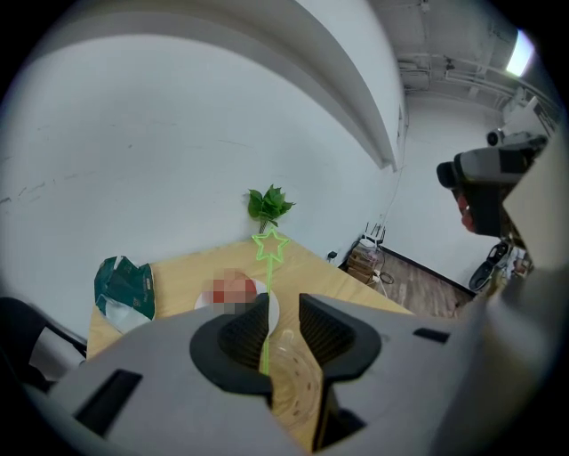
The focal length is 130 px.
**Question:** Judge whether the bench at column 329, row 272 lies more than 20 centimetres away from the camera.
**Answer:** yep

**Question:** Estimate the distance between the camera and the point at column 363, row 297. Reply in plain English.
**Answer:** 29.4 centimetres.

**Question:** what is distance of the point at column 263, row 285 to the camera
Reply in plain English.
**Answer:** Around 28.8 centimetres.

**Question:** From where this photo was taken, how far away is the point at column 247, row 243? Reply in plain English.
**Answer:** About 46.3 centimetres.

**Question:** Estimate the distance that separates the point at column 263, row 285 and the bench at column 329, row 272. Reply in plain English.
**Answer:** Around 19.7 centimetres.

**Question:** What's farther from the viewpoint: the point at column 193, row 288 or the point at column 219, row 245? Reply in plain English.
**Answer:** I think the point at column 219, row 245.

